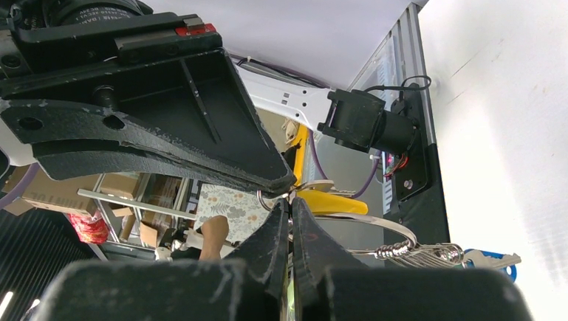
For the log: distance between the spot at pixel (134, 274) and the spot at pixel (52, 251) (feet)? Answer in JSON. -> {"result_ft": 14.6}
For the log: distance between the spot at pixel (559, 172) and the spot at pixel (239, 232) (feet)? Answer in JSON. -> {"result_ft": 7.9}
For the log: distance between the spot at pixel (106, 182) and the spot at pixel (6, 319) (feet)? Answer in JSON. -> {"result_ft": 5.7}
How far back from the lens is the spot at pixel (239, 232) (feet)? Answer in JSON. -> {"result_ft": 8.4}
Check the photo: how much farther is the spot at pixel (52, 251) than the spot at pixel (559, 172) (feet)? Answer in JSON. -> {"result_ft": 10.7}
